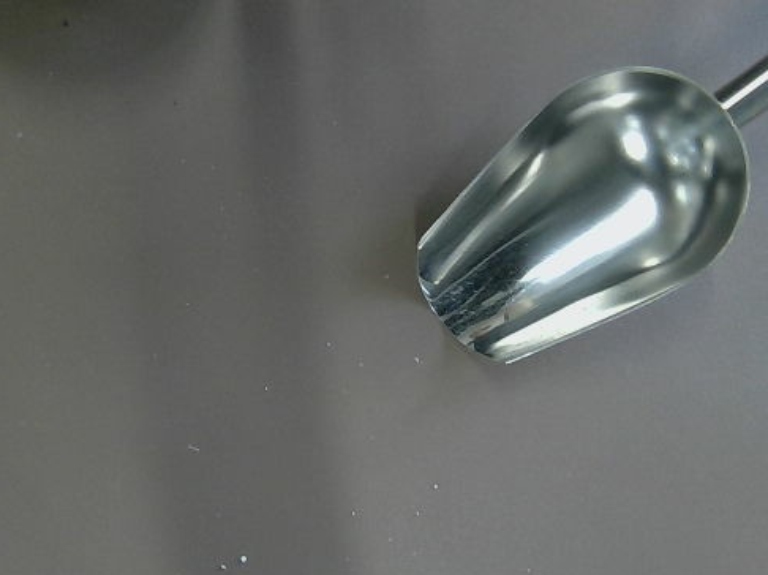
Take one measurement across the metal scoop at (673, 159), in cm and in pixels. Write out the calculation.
True span ~ 8.7 cm
Edges: (628, 68), (720, 252)
Span in the image = sqrt((720 - 628)**2 + (252 - 68)**2) = 206 px
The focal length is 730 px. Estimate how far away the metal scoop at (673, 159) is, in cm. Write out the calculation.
Distance from the camera = focal length * true span / span in the image = 730 * 8.7 / 206 = 30.8 cm
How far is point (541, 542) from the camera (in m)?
0.36
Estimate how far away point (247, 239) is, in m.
0.35
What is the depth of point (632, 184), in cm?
32.1
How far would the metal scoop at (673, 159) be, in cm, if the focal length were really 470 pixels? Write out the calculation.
Distance from the camera = focal length * true span / span in the image = 470 * 8.7 / 206 = 19.8 cm
